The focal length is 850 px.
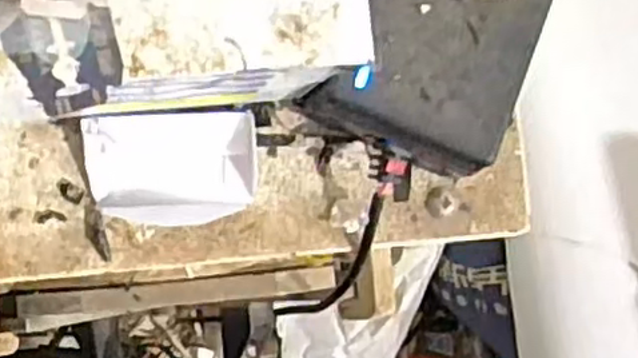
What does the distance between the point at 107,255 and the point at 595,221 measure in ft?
2.067

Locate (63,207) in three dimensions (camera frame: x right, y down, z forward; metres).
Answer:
(-0.073, 0.008, 0.236)

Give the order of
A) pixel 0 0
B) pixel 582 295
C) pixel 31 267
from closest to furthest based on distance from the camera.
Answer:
pixel 0 0 < pixel 31 267 < pixel 582 295

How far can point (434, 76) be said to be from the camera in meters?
0.232

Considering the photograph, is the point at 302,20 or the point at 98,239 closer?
the point at 302,20

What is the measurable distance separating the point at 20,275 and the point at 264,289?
9.5cm

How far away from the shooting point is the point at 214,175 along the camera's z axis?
242 millimetres

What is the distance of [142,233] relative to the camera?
24.2 centimetres

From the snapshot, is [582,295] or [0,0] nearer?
[0,0]

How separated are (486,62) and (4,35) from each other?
0.129 m

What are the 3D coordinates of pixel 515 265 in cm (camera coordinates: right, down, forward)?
(17.8, 8.0, 84.4)

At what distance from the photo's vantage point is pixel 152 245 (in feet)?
0.793

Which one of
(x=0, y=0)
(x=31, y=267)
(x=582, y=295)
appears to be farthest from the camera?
(x=582, y=295)

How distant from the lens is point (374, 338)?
91.0 centimetres

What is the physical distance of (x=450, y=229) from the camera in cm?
26.5

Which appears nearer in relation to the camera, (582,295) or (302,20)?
(302,20)

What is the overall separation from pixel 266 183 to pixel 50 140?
0.211 feet

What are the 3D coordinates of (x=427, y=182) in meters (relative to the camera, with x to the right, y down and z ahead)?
(0.031, 0.001, 0.264)

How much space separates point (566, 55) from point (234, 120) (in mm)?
616

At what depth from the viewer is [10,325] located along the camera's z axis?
0.964 ft

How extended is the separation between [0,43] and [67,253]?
0.090 metres

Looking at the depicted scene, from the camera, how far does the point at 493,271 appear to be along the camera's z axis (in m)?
0.885

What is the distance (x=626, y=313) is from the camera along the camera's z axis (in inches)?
30.66
